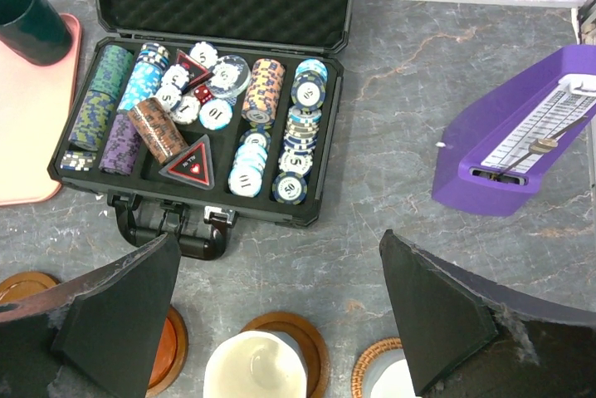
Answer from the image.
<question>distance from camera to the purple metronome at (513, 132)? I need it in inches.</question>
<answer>12.2 in</answer>
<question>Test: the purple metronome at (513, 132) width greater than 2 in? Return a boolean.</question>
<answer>True</answer>
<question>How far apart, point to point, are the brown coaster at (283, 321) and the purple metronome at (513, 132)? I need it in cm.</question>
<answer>29.1 cm</answer>
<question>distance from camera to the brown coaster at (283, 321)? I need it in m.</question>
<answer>0.396 m</answer>
